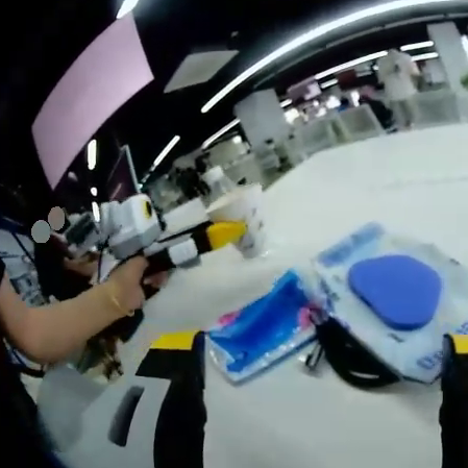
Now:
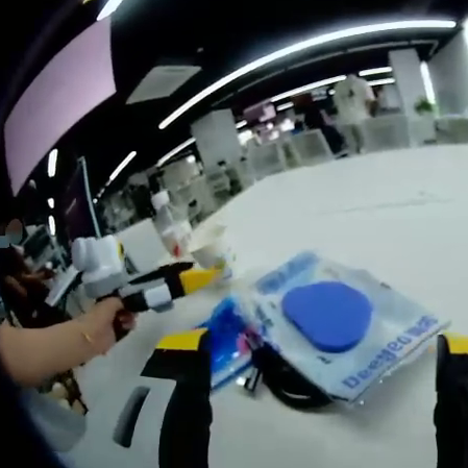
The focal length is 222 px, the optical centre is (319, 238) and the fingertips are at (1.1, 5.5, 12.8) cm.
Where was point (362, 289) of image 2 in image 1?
[430, 263]
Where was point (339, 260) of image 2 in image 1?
[404, 232]
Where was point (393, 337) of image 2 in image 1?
[466, 317]
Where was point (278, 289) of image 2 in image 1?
[343, 262]
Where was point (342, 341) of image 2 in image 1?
[414, 318]
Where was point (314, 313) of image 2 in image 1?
[383, 287]
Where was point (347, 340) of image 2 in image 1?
[419, 318]
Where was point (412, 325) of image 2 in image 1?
out of view
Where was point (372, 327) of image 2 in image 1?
[443, 305]
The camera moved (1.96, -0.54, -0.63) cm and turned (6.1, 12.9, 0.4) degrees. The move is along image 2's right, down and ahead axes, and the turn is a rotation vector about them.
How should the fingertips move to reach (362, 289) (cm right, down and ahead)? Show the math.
Match in image 1: (430, 263)
Lens distortion: too large to triangulate
Depth by eye ≈ 21.8 cm
Right of the camera = (x - centre x) × depth / focal length = (362 - 319) × 21.8 / 222 = 4.2 cm
Down from the camera = (y - centre y) × depth / focal length = (289 - 238) × 21.8 / 222 = 5.0 cm
From the fingertips = (right, down, depth) - fingertips = (4.2, 5.0, 21.8) - (1.1, 5.5, 12.8) = (3.1, -0.5, 9.0) cm
Between the fingers? no
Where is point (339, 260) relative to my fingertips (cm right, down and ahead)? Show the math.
Match in image 1: (404, 232)
Lens distortion: too large to triangulate
Depth by eye ≈ 31.5 cm
Right of the camera = (x - centre x) × depth / focal length = (339 - 319) × 31.5 / 222 = 2.8 cm
Down from the camera = (y - centre y) × depth / focal length = (260 - 238) × 31.5 / 222 = 3.1 cm
From the fingertips = (right, down, depth) - fingertips = (2.8, 3.1, 31.5) - (1.1, 5.5, 12.8) = (1.7, -2.4, 18.7) cm
Between the fingers? no
